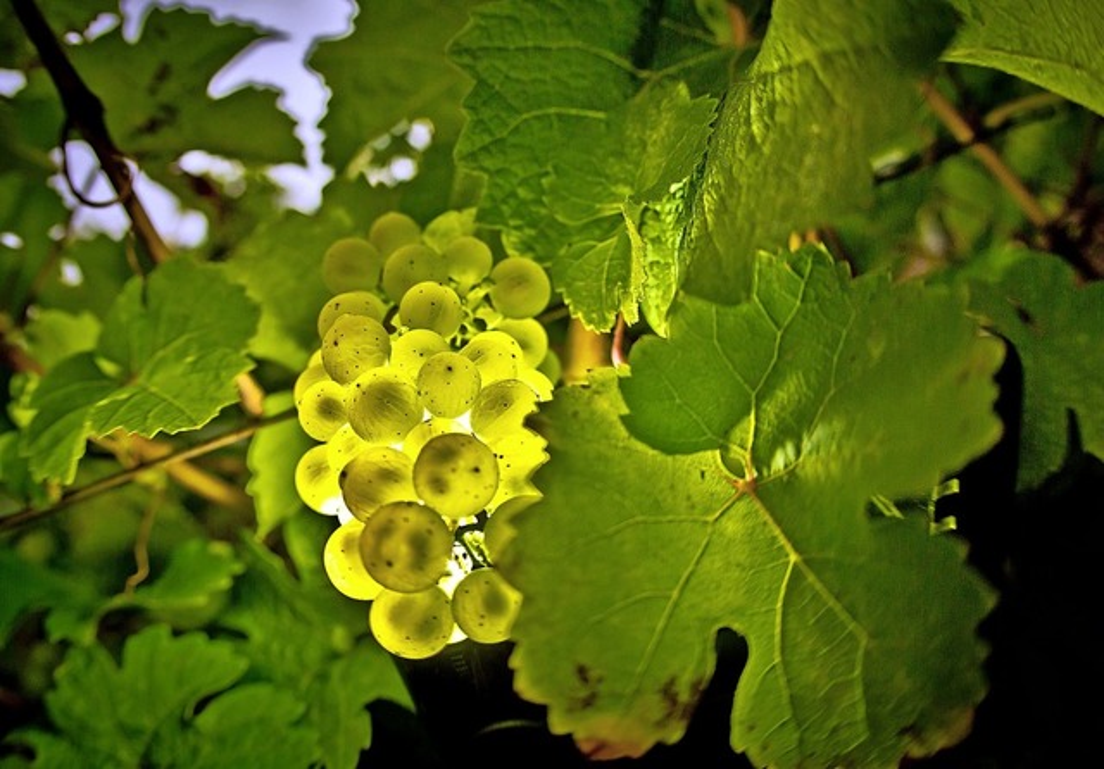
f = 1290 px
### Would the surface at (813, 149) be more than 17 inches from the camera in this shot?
no

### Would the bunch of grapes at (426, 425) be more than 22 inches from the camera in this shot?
no

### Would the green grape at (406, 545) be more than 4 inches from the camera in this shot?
yes

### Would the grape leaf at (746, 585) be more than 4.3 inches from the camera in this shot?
yes

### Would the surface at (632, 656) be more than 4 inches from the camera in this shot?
yes

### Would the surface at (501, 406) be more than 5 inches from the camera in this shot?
yes

